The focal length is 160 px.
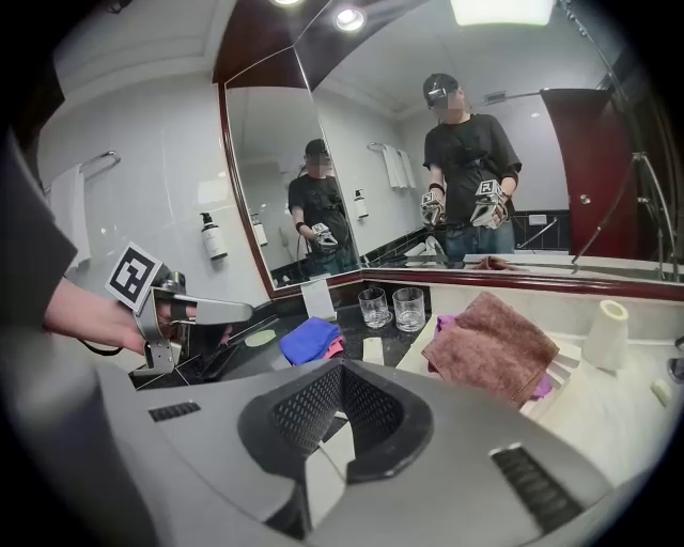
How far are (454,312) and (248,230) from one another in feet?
2.384

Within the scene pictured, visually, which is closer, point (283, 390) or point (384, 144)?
point (283, 390)

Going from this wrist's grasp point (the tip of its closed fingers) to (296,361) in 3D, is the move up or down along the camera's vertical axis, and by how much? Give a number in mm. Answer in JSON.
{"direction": "down", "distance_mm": 150}

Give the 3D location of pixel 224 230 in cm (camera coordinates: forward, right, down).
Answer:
(49.9, -43.4, -17.0)

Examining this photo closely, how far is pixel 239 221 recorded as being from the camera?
53.5cm

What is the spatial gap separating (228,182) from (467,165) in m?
1.094

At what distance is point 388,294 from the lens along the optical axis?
49.8 cm

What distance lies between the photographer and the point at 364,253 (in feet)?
3.321

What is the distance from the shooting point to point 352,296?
588mm

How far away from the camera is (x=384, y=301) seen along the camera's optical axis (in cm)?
42.6

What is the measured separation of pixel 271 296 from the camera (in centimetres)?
62.5

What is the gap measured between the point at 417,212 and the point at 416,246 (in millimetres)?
375

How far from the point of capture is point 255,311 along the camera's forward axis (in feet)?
1.940

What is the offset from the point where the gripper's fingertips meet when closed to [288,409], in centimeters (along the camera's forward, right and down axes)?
(-4.9, -1.8, 0.6)

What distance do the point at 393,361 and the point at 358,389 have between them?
274 millimetres

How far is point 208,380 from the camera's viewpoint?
1.131 feet

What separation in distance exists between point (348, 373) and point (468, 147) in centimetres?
103.9

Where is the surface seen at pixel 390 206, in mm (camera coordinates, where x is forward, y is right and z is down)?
(1188, 375, -555)

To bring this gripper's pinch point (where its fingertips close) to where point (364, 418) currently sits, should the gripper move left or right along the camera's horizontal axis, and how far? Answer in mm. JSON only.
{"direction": "right", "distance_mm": 20}

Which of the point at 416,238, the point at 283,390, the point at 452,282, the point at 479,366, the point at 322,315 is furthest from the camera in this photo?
the point at 416,238

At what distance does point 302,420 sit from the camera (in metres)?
0.065

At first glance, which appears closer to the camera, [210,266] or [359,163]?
[210,266]

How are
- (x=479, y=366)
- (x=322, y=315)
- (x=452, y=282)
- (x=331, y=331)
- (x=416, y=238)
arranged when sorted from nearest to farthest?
(x=479, y=366), (x=452, y=282), (x=331, y=331), (x=322, y=315), (x=416, y=238)

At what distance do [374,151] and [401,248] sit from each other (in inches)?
32.38

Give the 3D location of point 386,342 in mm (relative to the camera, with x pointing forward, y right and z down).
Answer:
(376, 107, 164)

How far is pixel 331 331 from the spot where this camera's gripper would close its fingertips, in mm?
319

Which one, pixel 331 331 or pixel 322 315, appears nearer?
pixel 331 331
